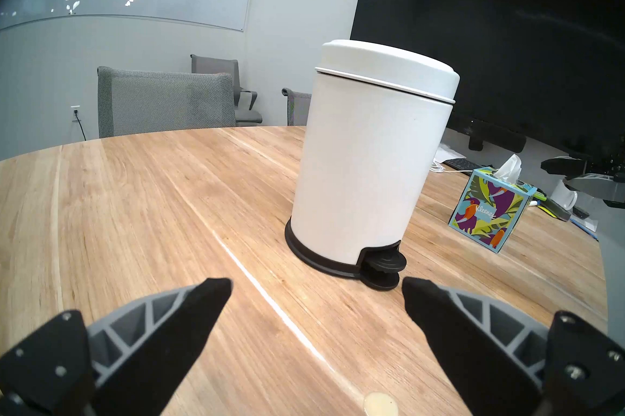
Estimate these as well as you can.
the colourful tissue box @ (490, 205) distance from viewpoint: 18.7 inches
lens-to-paler glossy blob @ (380, 408) distance: 8.1 inches
width across the colourful tissue box @ (490, 205): 4.4 inches
straight-line distance the white tissue @ (510, 168) to the colourful tissue box @ (490, 205): 3.0 inches
